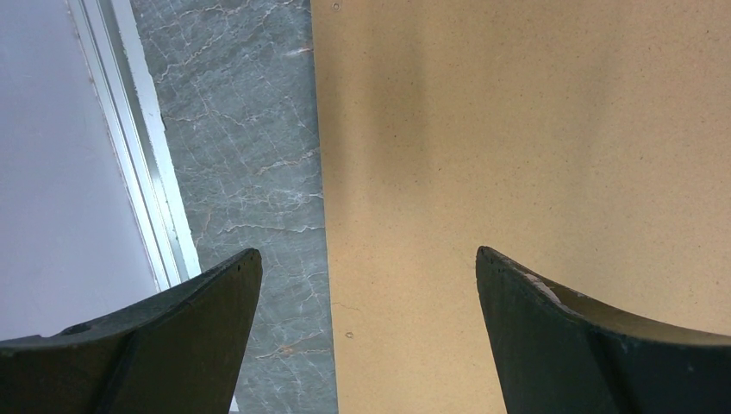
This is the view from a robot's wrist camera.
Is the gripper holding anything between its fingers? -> No, there is nothing held between the gripper's fingers.
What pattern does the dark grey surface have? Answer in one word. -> Marbled
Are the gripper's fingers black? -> Yes, both of the gripper's fingers are black.
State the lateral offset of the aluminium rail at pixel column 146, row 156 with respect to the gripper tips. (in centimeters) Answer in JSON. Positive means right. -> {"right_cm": -14.7}
